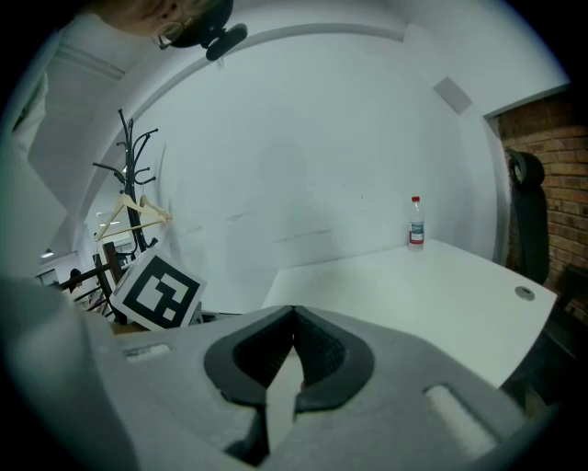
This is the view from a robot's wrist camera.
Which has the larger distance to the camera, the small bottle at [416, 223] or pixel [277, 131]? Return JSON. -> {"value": "pixel [277, 131]"}
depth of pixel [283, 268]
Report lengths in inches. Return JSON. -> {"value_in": 26}
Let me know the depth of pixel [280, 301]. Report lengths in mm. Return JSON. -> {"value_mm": 412}
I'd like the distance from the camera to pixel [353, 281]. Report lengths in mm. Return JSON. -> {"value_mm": 427}
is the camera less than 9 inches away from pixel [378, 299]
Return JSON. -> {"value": false}
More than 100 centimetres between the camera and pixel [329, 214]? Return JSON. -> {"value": false}
